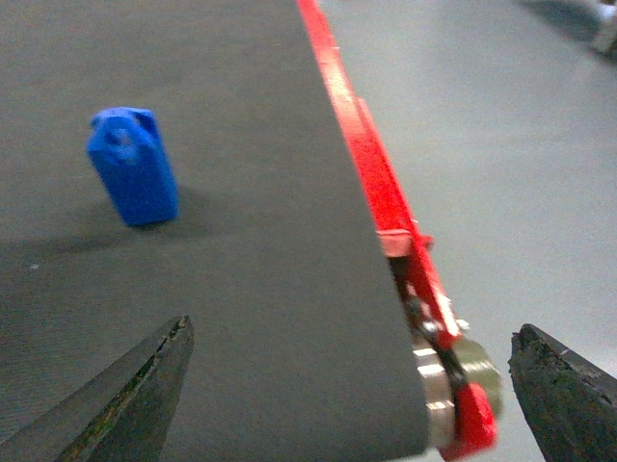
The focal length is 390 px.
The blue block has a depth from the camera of 11 inches.
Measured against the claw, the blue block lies left.
